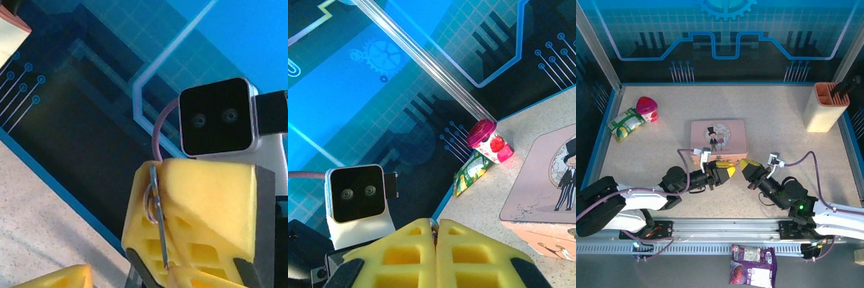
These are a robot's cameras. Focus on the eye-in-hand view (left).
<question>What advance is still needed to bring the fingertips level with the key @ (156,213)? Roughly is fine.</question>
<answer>0.02 metres.</answer>
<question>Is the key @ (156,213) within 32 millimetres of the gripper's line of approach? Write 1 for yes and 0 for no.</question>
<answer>1</answer>
